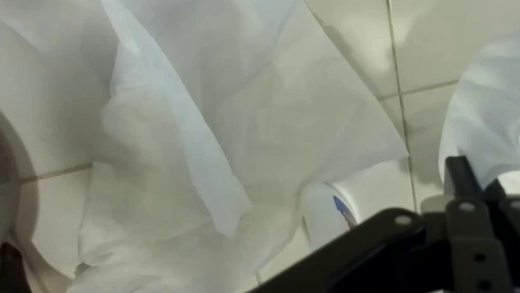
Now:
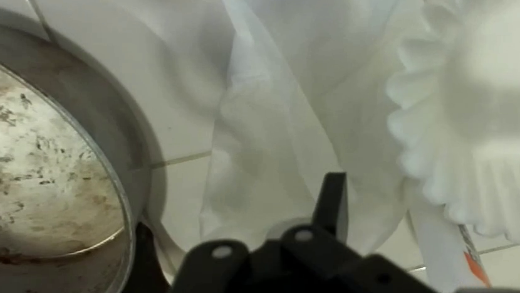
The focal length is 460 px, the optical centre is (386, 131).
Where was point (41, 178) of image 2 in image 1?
out of view
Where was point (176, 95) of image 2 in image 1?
[51, 105]
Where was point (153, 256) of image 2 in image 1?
[21, 278]
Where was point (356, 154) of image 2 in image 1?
[252, 162]
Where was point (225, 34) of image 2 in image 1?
[107, 42]
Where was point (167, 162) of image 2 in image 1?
[39, 176]
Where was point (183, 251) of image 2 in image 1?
[61, 272]
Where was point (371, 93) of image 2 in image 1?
[265, 104]
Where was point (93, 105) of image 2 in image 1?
out of view
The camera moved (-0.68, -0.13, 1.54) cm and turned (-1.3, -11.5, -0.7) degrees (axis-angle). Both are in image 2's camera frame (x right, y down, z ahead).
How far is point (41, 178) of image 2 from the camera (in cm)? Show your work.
Match in image 1: out of view, so can't triangulate
Estimated depth ≈ 24.9 cm
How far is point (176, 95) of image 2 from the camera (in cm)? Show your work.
Match in image 1: (51, 105)
Lens distortion: small
With the camera's turn undone = (51, 105) rotated by (1.3, 11.5, 0.7) degrees = (176, 95)
Parallax in x = 176 - 176 = 0 px, too small to triangulate
Estimated depth ≈ 24.2 cm
